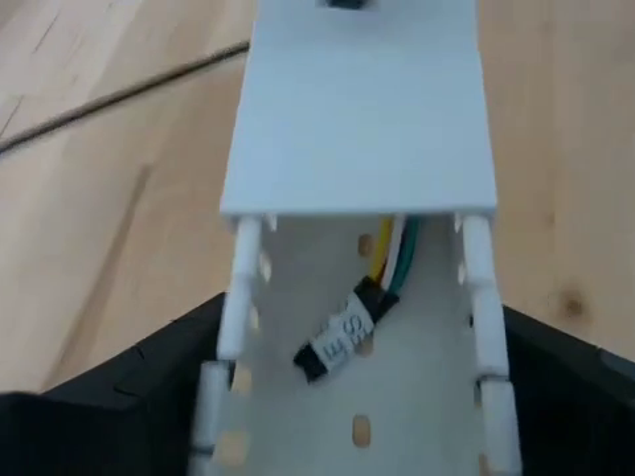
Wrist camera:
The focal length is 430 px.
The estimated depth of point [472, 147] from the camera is 0.090 metres.
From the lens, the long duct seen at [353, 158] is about 0.092 metres away.
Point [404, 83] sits 0.099 metres from the camera.
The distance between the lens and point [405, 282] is 0.122 metres.
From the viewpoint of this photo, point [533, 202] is 0.142 metres away.
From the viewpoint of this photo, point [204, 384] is 0.080 metres away.
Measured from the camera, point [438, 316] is 0.117 metres away.
